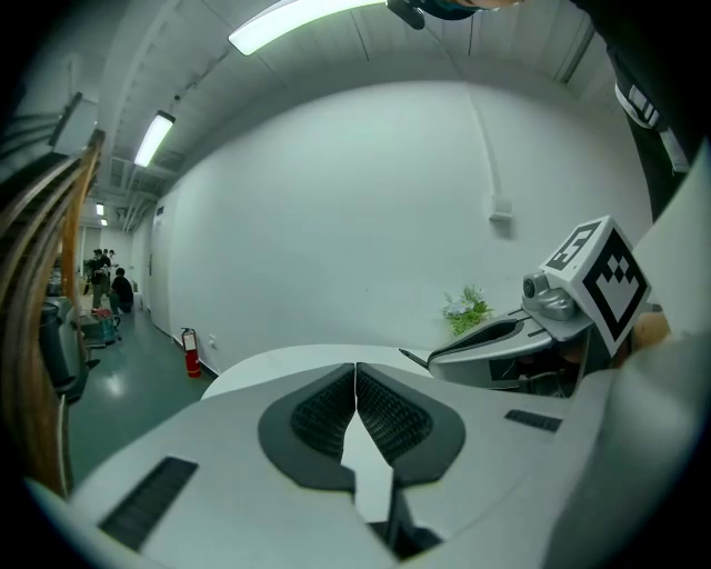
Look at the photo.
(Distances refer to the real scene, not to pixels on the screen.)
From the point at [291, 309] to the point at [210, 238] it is 102 cm.
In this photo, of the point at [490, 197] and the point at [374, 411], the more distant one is the point at [490, 197].
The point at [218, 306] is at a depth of 108 cm.
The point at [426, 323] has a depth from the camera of 64 cm.
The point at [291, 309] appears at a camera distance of 84 cm.
